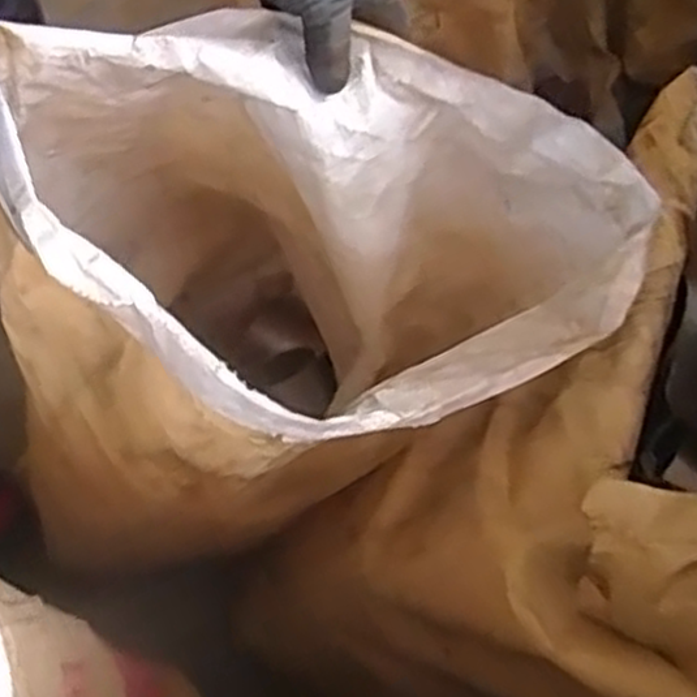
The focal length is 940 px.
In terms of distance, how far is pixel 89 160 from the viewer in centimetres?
71.9

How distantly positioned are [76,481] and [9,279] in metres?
0.191

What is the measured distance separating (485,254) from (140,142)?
11.12 inches

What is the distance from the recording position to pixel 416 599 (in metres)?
0.660

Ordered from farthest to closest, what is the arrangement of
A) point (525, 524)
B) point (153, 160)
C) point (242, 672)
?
point (242, 672) → point (153, 160) → point (525, 524)

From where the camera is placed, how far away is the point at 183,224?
937mm

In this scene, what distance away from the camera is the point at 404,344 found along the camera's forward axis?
838 mm

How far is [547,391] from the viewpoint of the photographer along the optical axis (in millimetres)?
732

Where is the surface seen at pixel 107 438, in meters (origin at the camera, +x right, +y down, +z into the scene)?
(-0.163, 0.059, 0.626)

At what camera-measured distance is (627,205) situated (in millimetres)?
633

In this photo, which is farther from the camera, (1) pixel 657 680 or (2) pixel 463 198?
(2) pixel 463 198

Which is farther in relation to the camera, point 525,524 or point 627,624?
point 525,524

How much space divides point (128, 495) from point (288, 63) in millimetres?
329

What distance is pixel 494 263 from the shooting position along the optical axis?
2.410 feet

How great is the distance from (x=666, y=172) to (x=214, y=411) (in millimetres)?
400

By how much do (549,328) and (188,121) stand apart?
297mm

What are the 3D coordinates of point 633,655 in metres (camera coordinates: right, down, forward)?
(0.161, 0.173, 0.584)

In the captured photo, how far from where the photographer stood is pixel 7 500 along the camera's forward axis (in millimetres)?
953

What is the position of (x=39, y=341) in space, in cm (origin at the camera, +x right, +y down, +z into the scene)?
(-21.6, -0.5, 64.0)

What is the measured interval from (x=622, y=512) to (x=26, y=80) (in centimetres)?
42.8

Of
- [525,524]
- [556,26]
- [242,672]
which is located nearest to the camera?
[525,524]

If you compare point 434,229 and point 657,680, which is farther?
point 434,229

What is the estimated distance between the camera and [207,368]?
491 mm
